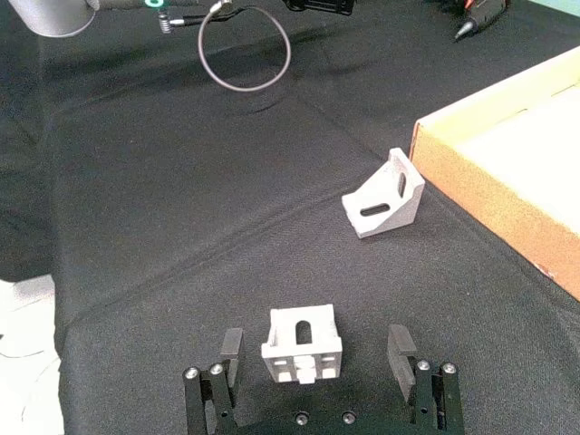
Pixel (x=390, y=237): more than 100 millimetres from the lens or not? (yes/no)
yes
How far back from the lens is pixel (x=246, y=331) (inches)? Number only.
8.1
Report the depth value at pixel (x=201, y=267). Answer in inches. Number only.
9.3
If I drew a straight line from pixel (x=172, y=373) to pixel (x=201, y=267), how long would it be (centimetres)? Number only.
6.8
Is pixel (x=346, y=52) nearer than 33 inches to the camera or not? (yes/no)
yes
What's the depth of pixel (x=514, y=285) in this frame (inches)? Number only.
8.3
